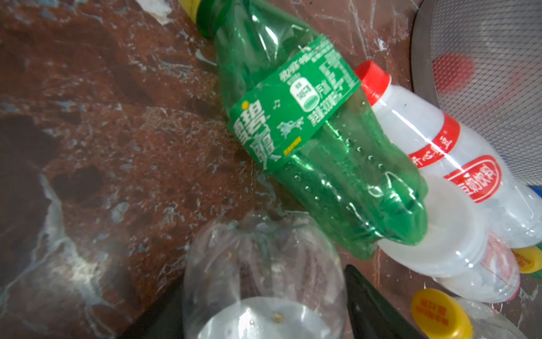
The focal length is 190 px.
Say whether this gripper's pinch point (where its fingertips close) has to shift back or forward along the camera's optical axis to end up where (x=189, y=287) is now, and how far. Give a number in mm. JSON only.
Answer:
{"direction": "back", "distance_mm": 17}

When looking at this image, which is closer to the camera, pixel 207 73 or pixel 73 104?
pixel 73 104

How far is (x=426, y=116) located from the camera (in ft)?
0.41

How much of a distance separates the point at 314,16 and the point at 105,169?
159 millimetres

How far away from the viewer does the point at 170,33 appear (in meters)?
0.10

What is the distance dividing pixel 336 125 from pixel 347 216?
4.2 centimetres

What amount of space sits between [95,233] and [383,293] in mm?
198

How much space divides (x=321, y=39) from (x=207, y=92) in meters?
0.06

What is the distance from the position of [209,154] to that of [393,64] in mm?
185

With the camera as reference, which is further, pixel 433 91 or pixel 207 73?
pixel 433 91

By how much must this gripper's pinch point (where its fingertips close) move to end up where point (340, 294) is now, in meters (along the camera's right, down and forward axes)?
(0.030, -0.003, -0.016)

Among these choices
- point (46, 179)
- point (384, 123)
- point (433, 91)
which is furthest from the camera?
point (433, 91)

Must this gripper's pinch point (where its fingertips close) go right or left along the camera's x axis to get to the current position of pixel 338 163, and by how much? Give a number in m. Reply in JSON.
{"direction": "right", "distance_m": 0.033}

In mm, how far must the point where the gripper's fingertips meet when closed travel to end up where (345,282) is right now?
36

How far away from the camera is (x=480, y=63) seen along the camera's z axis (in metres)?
0.15

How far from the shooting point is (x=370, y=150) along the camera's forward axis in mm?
94

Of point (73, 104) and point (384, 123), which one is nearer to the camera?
point (73, 104)

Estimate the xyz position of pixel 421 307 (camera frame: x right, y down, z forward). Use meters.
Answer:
(0.111, 0.094, 0.138)

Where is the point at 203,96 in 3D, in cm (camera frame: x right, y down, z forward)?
(-3.6, -3.7, 10.4)

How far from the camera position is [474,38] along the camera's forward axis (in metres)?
0.15

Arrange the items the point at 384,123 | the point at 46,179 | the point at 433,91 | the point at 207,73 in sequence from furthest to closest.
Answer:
the point at 433,91, the point at 384,123, the point at 207,73, the point at 46,179

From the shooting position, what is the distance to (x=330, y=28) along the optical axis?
146 mm

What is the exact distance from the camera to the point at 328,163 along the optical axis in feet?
0.29

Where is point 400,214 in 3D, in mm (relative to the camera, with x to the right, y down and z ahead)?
(61, 20, 89)

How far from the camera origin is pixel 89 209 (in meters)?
0.08

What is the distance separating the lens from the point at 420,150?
130mm

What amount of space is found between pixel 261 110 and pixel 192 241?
0.07 metres
